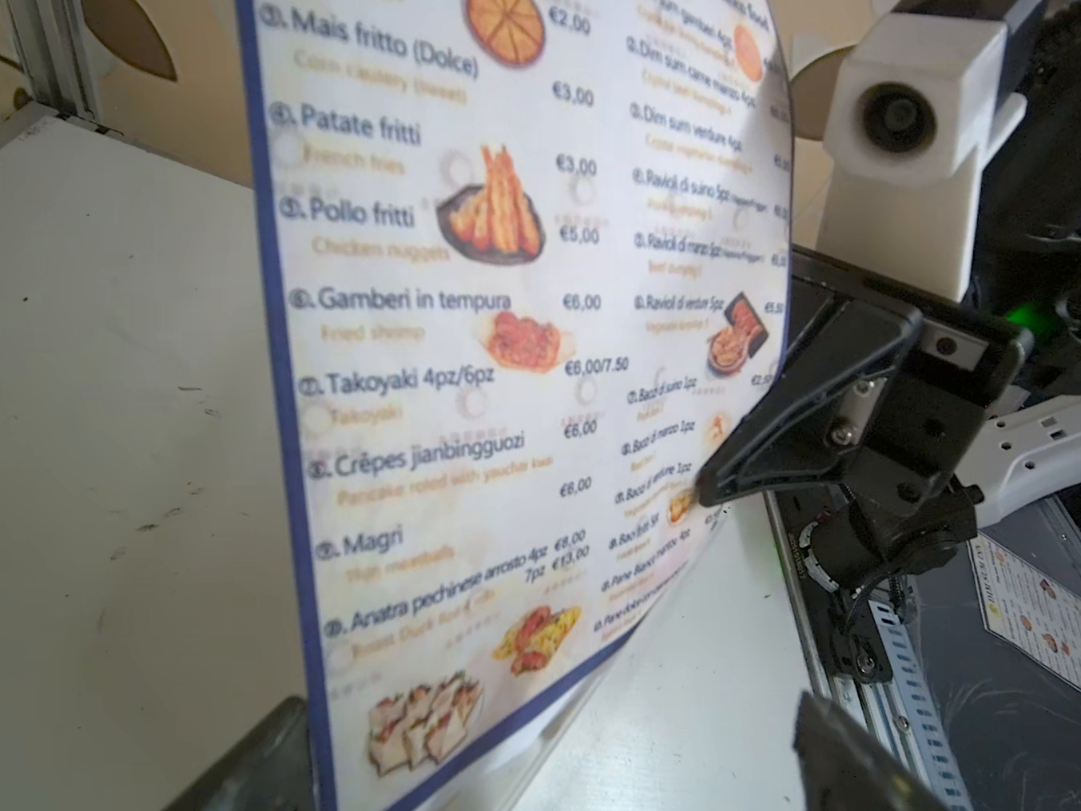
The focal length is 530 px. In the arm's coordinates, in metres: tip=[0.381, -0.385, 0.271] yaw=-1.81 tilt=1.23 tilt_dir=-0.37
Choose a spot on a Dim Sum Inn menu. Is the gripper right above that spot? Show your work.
Dim Sum Inn menu: pixel (518, 112)
Where the gripper would land: (496, 775)
Gap right in the image ≈ -0.031 m (measured parallel to the ground, though from here the point appears right of the landing spot)
Gap up in the image ≈ 0.088 m
Image right, in the arm's axes = (cos(yaw), sin(yaw)) = (cos(-1.81), sin(-1.81)) = (-0.237, -0.972)
Image up, in the arm's axes = (-sin(yaw), cos(yaw)) = (0.972, -0.237)
Move = gap right * image right + gap up * image up = -0.031 * (-0.237, -0.972) + 0.088 * (0.972, -0.237) = (0.093, 0.009) m
New position = tip + move = (0.381, -0.385) + (0.093, 0.009) = (0.474, -0.376) m
Distance to move = sqrt(0.093^2 + 0.009^2) = 0.093 m
Lined up (within 0.02 m)? 0.093 >= 0.02, so no
